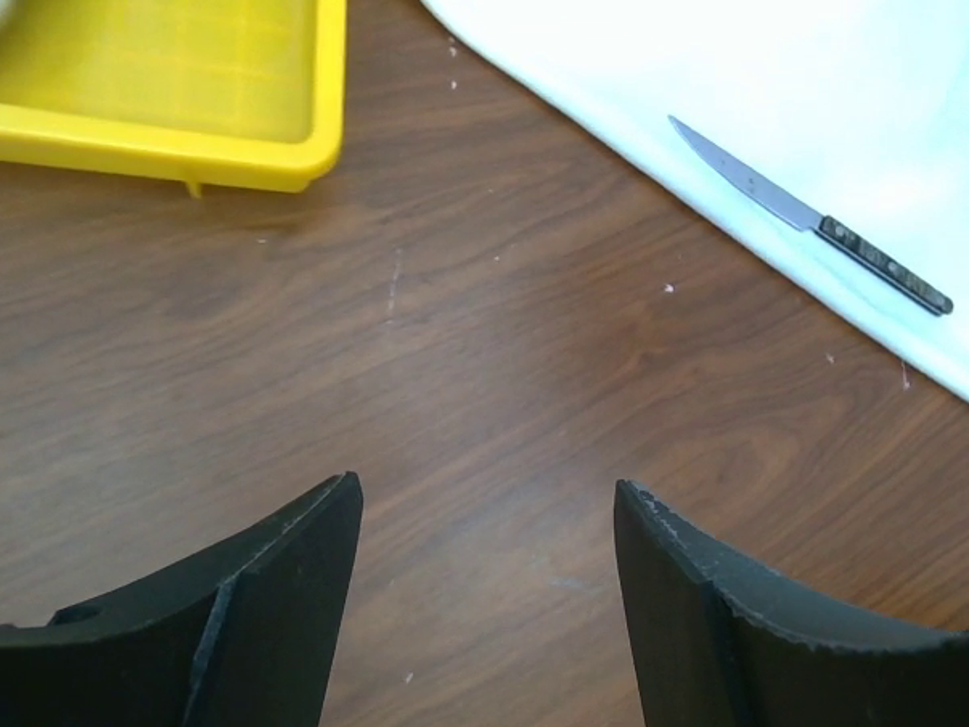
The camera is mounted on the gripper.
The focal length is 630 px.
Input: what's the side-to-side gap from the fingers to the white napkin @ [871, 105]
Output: right 25.2 centimetres
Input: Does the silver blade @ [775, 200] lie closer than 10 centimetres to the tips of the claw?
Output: no
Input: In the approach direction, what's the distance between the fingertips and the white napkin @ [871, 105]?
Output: approximately 34.7 centimetres
